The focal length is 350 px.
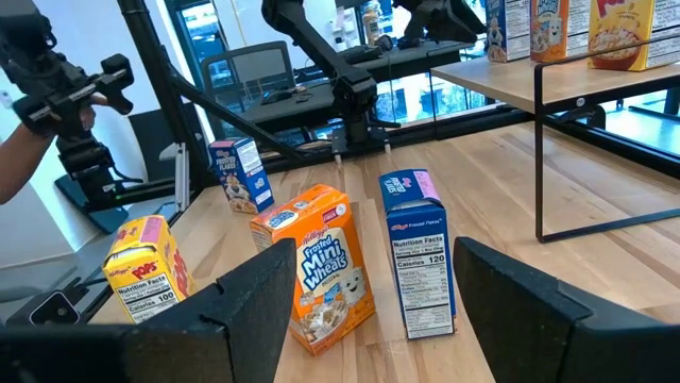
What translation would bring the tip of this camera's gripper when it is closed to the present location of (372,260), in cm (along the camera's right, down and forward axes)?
(1.8, 6.0, 29.4)

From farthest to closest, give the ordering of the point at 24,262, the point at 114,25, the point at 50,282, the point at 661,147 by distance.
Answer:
1. the point at 114,25
2. the point at 24,262
3. the point at 50,282
4. the point at 661,147

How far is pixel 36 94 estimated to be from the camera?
0.479 metres

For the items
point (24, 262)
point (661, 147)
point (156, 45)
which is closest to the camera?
point (661, 147)

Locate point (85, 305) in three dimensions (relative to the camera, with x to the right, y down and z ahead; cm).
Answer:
(-31.6, 13.6, 41.2)

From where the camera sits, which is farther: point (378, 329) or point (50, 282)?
point (50, 282)

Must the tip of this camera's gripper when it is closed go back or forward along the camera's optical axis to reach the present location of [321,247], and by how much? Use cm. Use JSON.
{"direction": "forward", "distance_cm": 16.5}

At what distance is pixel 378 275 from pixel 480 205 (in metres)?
0.183

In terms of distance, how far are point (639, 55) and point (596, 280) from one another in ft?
0.716

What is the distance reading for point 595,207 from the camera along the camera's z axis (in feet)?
1.323

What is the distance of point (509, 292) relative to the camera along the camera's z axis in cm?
7.5

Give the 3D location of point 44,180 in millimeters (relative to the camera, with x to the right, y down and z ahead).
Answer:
(-2275, -91, 2559)

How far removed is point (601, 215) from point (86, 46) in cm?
406.4

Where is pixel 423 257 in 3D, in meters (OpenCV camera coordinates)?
(0.054, 0.047, 0.248)

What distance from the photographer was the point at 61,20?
302.2 centimetres

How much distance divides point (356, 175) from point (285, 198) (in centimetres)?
14.0

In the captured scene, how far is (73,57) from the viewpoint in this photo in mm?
3155

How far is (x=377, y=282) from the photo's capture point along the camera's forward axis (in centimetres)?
36.5

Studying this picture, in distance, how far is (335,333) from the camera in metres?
0.297

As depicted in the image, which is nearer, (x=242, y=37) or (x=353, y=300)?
(x=353, y=300)

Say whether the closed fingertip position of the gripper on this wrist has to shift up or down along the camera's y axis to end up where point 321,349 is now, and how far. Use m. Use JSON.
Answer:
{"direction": "down", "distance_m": 0.115}

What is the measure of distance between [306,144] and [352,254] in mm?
638

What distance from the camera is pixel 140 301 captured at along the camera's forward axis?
0.273 m

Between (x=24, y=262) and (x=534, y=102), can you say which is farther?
(x=24, y=262)

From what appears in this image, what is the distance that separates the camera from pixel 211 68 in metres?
1.709

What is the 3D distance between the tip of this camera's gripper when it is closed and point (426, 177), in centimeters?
17.8

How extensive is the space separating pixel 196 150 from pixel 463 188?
1.826 feet
